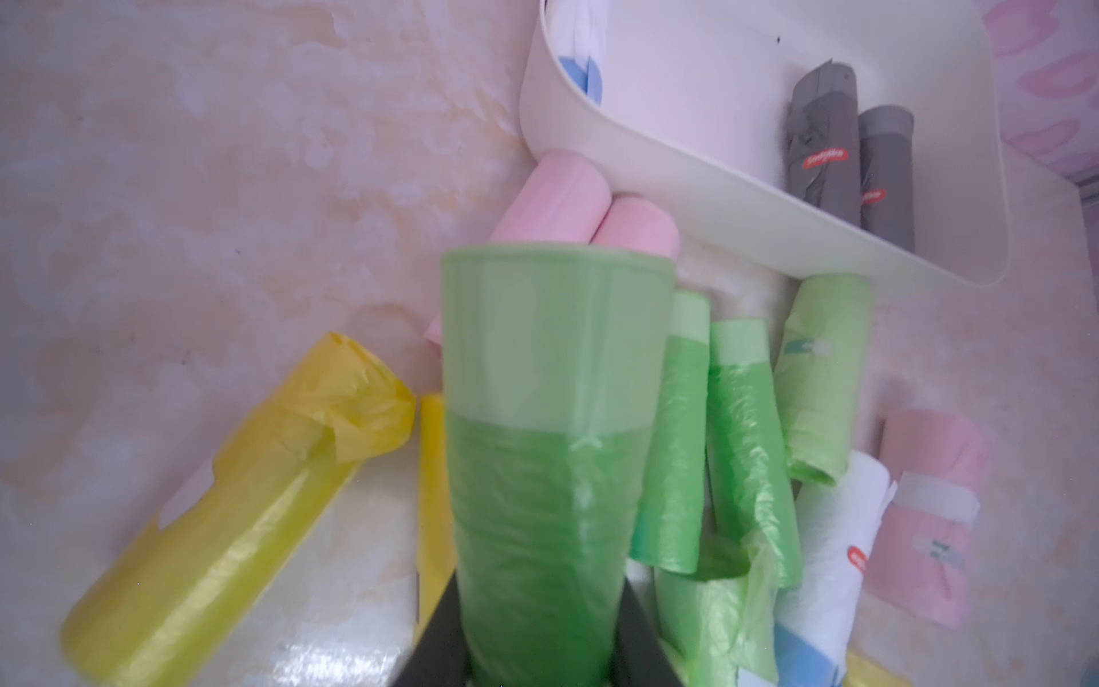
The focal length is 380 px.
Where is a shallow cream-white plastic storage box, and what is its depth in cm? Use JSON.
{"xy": [677, 156], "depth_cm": 20.2}
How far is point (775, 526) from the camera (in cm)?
21.7
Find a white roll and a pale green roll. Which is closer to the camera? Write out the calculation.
White roll: at (841, 511), depth: about 24.0 cm
Pale green roll: at (715, 607), depth: about 19.2 cm
Compare the depths: 19.2 < 24.0
Answer: pale green roll
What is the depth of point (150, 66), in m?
0.199
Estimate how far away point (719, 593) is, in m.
0.193
